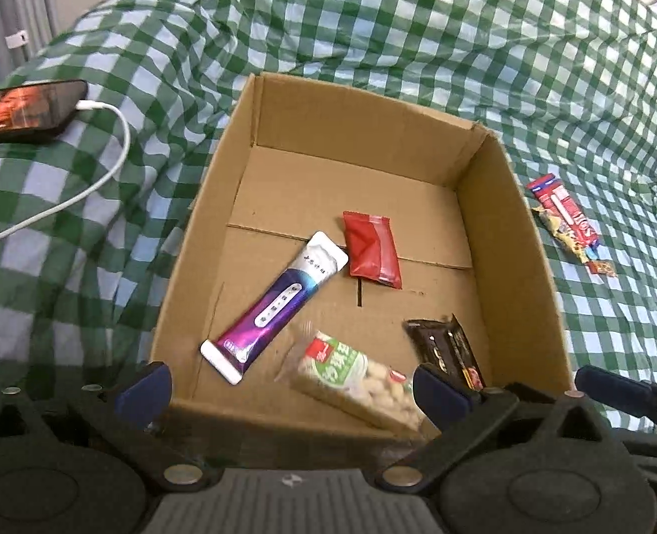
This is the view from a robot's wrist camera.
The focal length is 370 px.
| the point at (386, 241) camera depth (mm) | 364 |
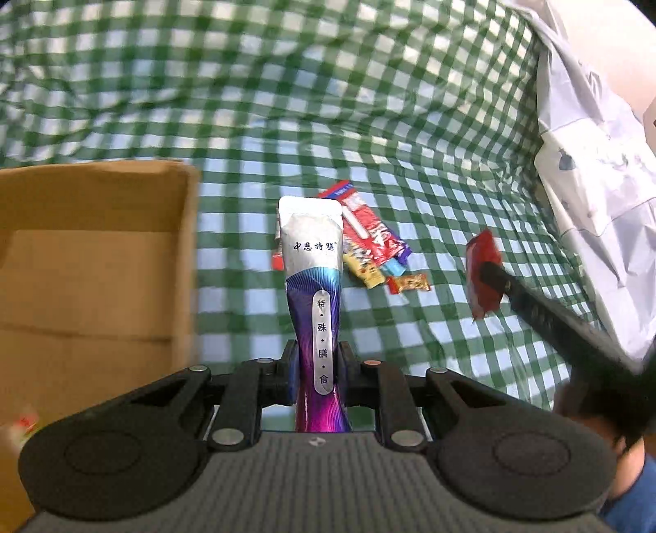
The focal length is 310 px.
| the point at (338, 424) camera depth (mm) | 126 |
